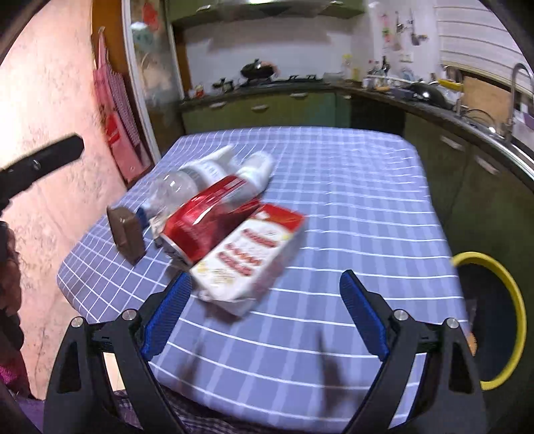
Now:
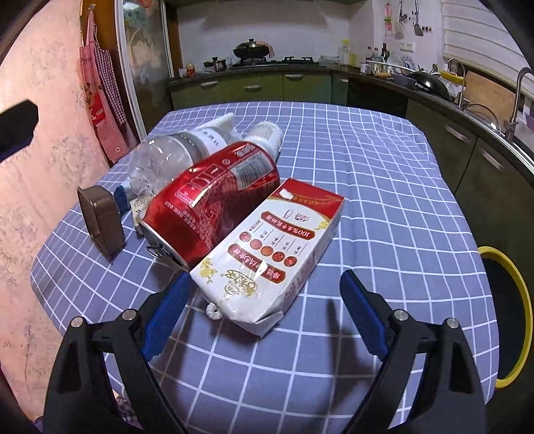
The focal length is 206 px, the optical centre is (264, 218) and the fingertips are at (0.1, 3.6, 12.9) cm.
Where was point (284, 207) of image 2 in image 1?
[260, 225]
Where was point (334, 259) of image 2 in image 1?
[300, 263]
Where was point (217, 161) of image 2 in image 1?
[214, 191]
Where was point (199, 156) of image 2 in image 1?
[202, 187]
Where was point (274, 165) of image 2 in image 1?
[259, 192]
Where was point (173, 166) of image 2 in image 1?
[182, 194]
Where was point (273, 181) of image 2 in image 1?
[255, 205]
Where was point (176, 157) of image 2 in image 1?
[184, 187]
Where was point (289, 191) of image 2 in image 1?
[265, 213]
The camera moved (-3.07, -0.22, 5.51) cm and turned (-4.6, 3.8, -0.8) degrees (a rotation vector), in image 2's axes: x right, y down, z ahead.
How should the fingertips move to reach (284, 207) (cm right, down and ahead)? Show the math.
In image 1: (260, 225)
Lens distortion: small
Without the rotation = (260, 225) rotated by (4.6, -3.8, 0.8) degrees = (246, 208)
Disparity in x = 246 − 284 = -38 px
Pixels from centre = 246 − 264 = -18 px
Depth = (focal length × move right − pixels from centre × move ahead) / disparity = (206 × (-3.07) − (-18) × 5.51) / (-38) = (-632.42 − (-99.18)) / (-38) = -533.24 / (-38) = 14.0 cm
Right of the camera = (x − centre x) × depth / focal length = (284 − 264) × 14.0 / 206 = 1.4 cm
Down from the camera = (y − centre y) × depth / focal length = (207 − 218) × 14.0 / 206 = -0.7 cm
Offset = (right, down, depth) − fingertips = (1.4, -0.7, 14.0) − (0.1, 3.6, 12.9) = (1.3, -4.3, 1.1) cm
Between the fingers? no
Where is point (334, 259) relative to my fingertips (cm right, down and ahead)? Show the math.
In image 1: (300, 263)
Lens distortion: small
Without the rotation = (300, 263) rotated by (4.6, -3.8, 0.8) degrees = (285, 246)
Disparity in x = 285 − 334 = -49 px
Pixels from centre = 285 − 264 = 21 px
Depth = (focal length × move right − pixels from centre × move ahead) / disparity = (206 × (-3.07) − 21 × 5.51) / (-49) = (-632.42 − 115.71) / (-49) = -748.13 / (-49) = 15.3 cm
Right of the camera ≈ 5.5 cm
Down from the camera ≈ 3.2 cm
Offset = (right, down, depth) − fingertips = (5.5, 3.2, 15.3) − (0.1, 3.6, 12.9) = (5.4, -0.4, 2.4) cm
Between the fingers? no
